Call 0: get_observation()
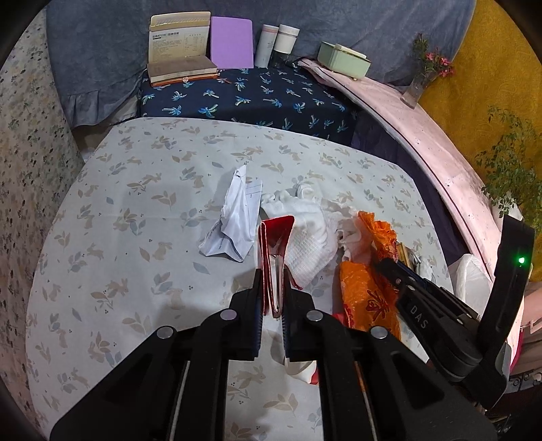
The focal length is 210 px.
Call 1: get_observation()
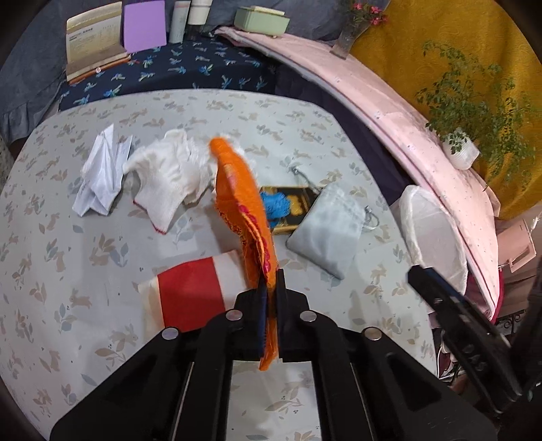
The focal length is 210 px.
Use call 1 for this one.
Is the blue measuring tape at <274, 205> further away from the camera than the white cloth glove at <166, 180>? Yes
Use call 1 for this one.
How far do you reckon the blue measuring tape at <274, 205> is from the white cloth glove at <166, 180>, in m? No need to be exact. approx 0.10 meters
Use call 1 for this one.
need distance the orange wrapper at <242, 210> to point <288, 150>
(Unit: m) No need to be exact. 0.21 meters
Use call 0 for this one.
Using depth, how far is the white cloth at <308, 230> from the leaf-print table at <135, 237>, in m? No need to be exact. Looks like 0.19 meters.
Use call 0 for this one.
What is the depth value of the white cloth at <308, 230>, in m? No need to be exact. The white cloth at <308, 230> sits about 0.20 meters away.
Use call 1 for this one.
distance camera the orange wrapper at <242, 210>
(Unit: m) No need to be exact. It's 0.11 meters away.
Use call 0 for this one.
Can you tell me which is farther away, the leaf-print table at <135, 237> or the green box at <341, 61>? The green box is deeper.
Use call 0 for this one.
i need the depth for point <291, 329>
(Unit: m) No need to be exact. About 0.07 meters.
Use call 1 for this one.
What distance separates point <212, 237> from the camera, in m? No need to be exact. 0.20 meters, roughly.
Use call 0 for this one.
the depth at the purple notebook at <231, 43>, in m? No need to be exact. Somewhere near 0.54 meters.
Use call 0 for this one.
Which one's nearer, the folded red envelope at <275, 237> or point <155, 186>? That would be the folded red envelope at <275, 237>.
